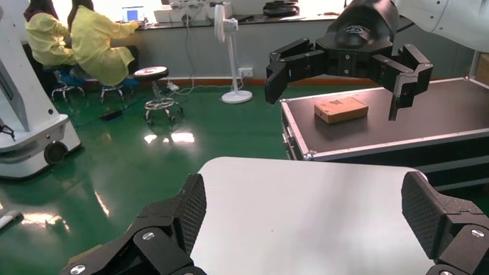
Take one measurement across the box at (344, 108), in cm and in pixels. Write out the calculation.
Actual size ≈ 26.7 cm
Edge pixels: (316, 115), (364, 104)
Apparent size = √((364 − 316)² + (115 − 104)²) = 49 px
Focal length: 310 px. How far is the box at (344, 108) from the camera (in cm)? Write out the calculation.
Distance from the camera = focal length × actual size / apparent size = 310 × 26.7 / 49 = 168.9 cm
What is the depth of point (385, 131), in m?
1.50
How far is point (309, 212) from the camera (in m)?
0.67
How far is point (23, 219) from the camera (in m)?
1.78
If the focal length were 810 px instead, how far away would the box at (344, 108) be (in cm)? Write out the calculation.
Distance from the camera = focal length × actual size / apparent size = 810 × 26.7 / 49 = 441.4 cm
